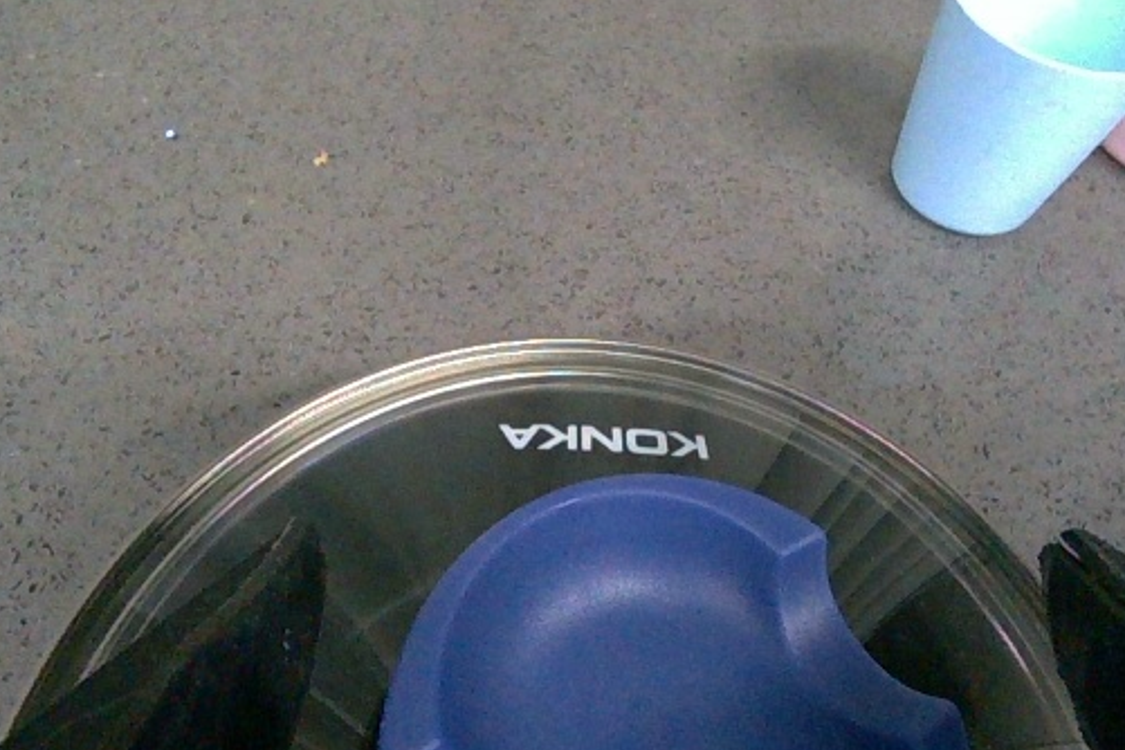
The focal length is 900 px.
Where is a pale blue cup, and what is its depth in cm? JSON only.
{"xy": [1027, 120], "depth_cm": 29.2}
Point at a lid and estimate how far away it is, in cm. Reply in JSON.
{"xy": [566, 416], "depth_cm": 16.3}
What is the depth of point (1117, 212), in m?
0.365
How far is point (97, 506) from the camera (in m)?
0.235
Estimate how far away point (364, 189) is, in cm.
32.0
